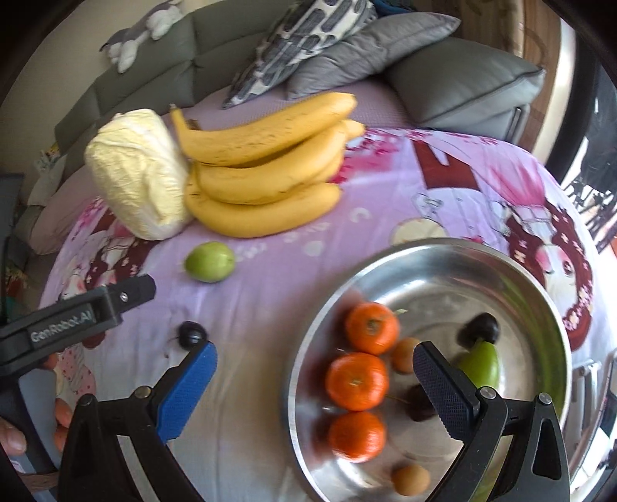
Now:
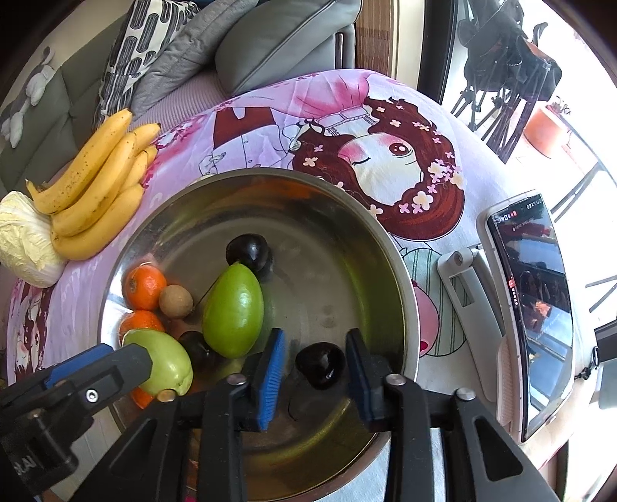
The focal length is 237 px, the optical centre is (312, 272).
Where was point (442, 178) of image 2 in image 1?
[584, 303]
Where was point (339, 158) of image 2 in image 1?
[537, 262]
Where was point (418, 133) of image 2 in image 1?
[576, 255]
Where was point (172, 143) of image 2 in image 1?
[363, 151]
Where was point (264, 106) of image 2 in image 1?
[464, 162]
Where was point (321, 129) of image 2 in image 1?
[520, 221]
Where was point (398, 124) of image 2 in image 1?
[566, 239]
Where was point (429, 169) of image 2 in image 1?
[579, 293]
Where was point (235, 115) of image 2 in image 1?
[436, 157]
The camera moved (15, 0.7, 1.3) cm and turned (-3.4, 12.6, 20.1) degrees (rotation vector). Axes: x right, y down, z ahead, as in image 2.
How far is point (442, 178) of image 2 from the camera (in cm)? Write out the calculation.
Same point in image 1: (584, 303)
Lens distortion: too large to triangulate
Depth ≈ 17.3 cm
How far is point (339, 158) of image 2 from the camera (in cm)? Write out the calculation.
Same point in image 1: (537, 262)
Lens distortion: too large to triangulate
Depth ≈ 19.2 cm
